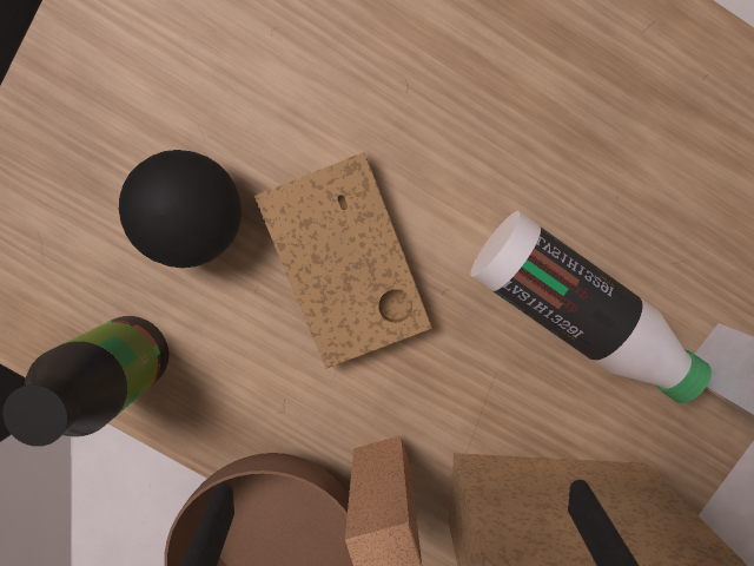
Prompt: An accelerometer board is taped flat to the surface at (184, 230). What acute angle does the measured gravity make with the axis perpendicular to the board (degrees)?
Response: 25

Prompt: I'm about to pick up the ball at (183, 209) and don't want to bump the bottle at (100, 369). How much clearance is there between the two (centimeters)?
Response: 4.7

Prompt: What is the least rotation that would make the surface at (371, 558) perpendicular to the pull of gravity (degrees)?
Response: 0

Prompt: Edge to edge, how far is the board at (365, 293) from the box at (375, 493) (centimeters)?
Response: 6.2

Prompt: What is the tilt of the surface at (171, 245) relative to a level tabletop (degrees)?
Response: 34

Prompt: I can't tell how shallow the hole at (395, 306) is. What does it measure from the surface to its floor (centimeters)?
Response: 1.1

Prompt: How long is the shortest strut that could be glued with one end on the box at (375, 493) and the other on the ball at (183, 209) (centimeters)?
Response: 15.2

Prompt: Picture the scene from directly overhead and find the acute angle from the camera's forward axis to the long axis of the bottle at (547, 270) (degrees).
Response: 56

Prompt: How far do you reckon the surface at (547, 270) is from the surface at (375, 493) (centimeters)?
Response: 15.6

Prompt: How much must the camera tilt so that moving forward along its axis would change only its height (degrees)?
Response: 9

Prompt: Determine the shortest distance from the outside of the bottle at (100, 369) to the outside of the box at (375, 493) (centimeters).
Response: 13.3

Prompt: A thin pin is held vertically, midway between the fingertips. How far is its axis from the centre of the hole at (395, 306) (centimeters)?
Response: 2.0

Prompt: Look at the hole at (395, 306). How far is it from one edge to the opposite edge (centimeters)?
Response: 2.1

